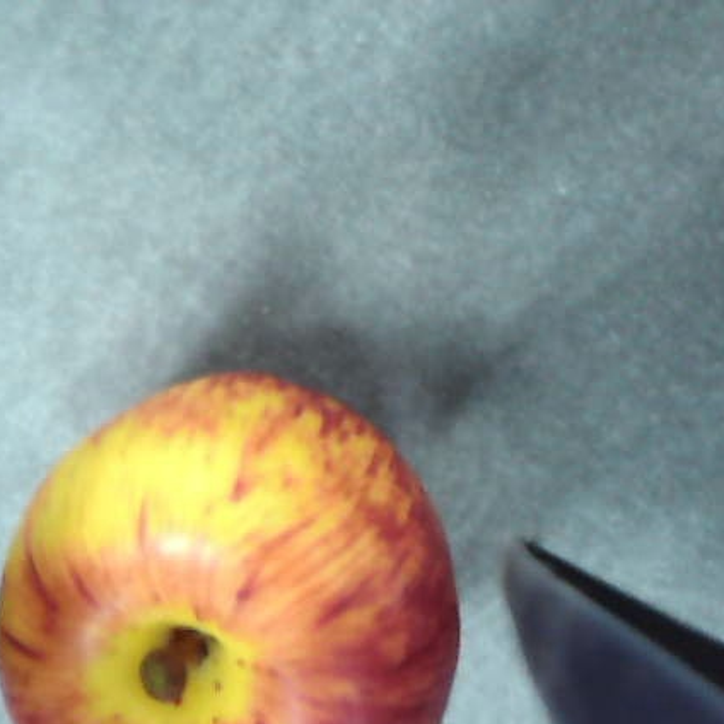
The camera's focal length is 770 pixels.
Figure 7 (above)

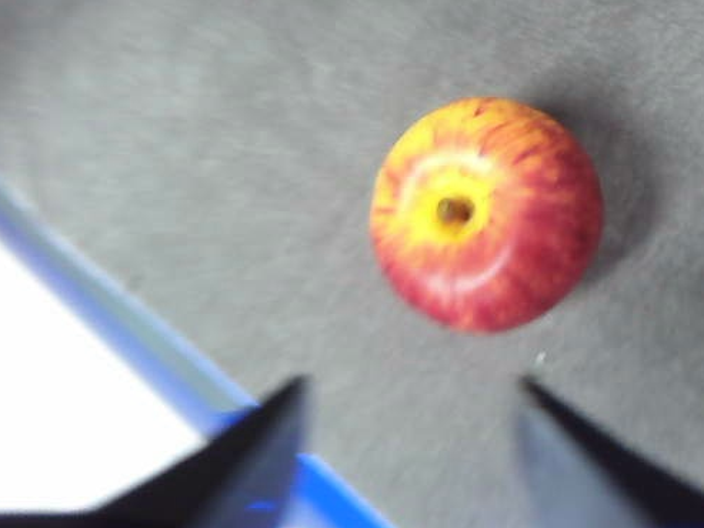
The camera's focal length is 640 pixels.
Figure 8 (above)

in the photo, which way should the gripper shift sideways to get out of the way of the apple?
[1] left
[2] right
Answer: [1]
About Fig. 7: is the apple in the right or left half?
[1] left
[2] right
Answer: [1]
